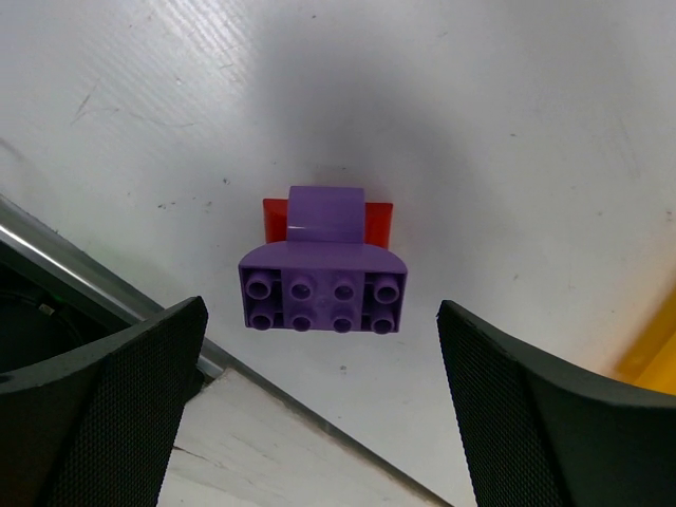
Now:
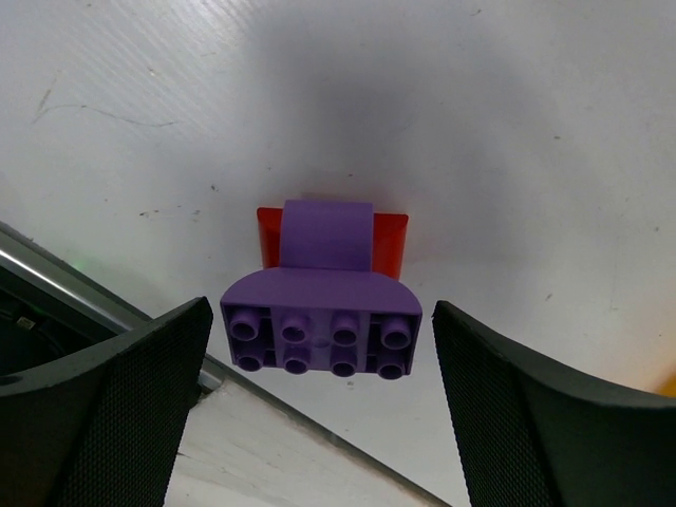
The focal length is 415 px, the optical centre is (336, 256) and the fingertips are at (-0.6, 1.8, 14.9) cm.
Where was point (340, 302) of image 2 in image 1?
[339, 264]
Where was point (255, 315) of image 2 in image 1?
[268, 276]
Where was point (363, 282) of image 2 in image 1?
[358, 250]
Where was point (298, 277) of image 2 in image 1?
[303, 247]
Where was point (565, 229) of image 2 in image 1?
[524, 214]
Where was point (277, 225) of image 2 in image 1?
[282, 209]
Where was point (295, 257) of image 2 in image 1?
[299, 231]
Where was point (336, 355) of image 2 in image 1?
[336, 312]
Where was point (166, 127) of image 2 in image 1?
[187, 127]
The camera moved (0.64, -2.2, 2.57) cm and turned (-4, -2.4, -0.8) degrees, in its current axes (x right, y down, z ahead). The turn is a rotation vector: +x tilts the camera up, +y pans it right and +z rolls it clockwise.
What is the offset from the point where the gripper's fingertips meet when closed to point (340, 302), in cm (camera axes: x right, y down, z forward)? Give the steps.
Match in image 1: (339, 264)
Lens distortion: small
Corrected for the turn = (339, 264) rotated by (4, 2.4, 0.8) degrees = (357, 235)
Shift in y = 235 - 302 = -67 px
Pixels from centre = 235 - 256 = -21 px
Depth = (focal length · move down - pixels from centre · move ahead) / shift = (415 · (-2.2) - (-21) · 2.57) / (-67) = (-913 - (-53.97)) / (-67) = -859.03 / (-67) = 12.8 cm
Right of the camera = (x - centre x) · depth / focal length = (340 - 336) · 12.8 / 415 = 0.1 cm
Down from the camera = (y - centre y) · depth / focal length = (302 - 256) · 12.8 / 415 = 1.4 cm
From the fingertips = (right, down, depth) - fingertips = (0.1, 1.4, 12.8) - (-0.6, 1.8, 14.9) = (0.7, -0.4, -2.1) cm
Between the fingers? no
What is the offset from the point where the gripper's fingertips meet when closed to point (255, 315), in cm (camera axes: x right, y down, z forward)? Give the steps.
Match in image 1: (268, 276)
Lens distortion: small
Corrected for the turn = (268, 276) rotated by (4, 2.4, 0.8) degrees = (286, 246)
Shift in y = 246 - 315 = -69 px
Pixels from centre = 246 - 256 = -10 px
Depth = (focal length · move down - pixels from centre · move ahead) / shift = (415 · (-2.2) - (-10) · 2.57) / (-69) = (-913 - (-25.7)) / (-69) = -887.3 / (-69) = 12.9 cm
Right of the camera = (x - centre x) · depth / focal length = (255 - 336) · 12.9 / 415 = -2.5 cm
Down from the camera = (y - centre y) · depth / focal length = (315 - 256) · 12.9 / 415 = 1.8 cm
From the fingertips = (right, down, depth) - fingertips = (-2.5, 1.8, 12.9) - (-0.6, 1.8, 14.9) = (-1.9, 0.0, -2.0) cm
Between the fingers? maybe
